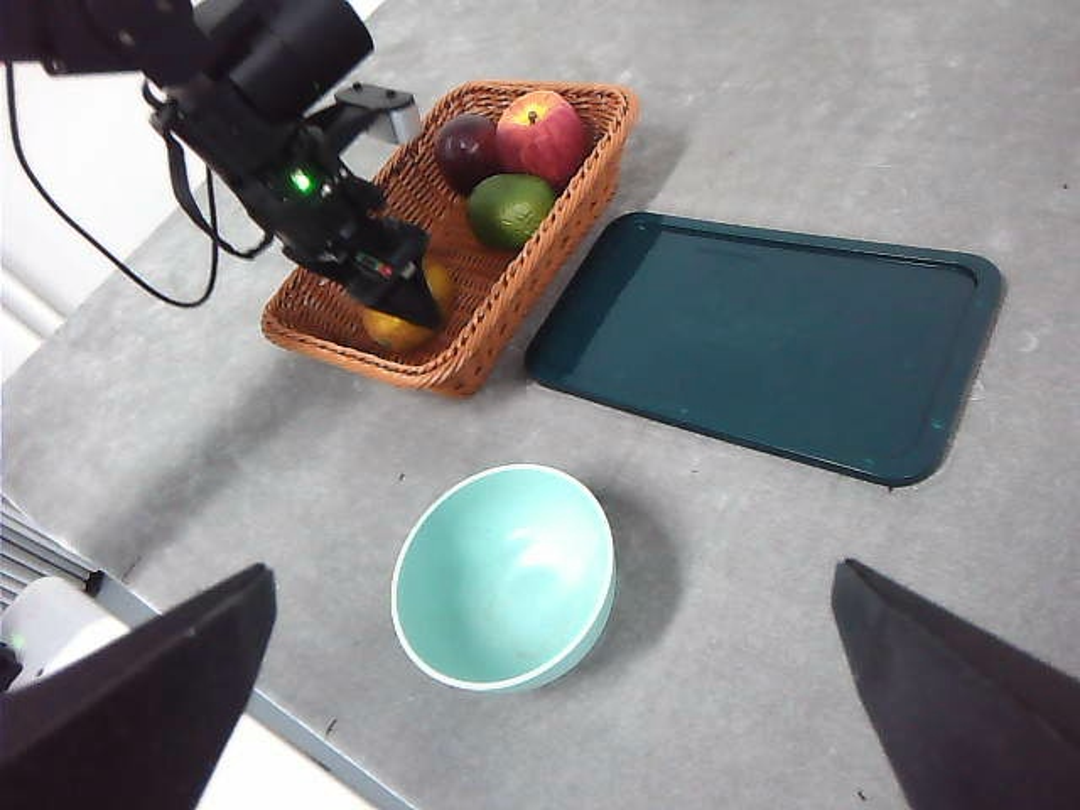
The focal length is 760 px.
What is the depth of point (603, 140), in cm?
54.2
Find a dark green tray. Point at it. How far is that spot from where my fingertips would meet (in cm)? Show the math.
Where the fingertips would meet: at (559, 585), depth ≈ 12.3 cm
Dark green tray: at (768, 343), depth ≈ 47.1 cm
Forward = object depth - fingertip depth = 47.1 - 12.3 = 34.8 cm
Right of the fingertips ≈ 13.2 cm
Down from the fingertips ≈ -6.6 cm
Straight-line distance = √(forward² + right² + down²) = √(34.8² + 13.2² + (-6.6)²) = 37.8 cm
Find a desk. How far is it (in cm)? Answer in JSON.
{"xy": [1047, 152], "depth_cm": 49.0}
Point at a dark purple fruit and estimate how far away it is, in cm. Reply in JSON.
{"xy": [468, 151], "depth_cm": 59.3}
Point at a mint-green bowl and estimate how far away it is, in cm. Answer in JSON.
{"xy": [503, 579], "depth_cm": 43.2}
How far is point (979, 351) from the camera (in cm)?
42.3
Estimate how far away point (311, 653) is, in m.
0.46
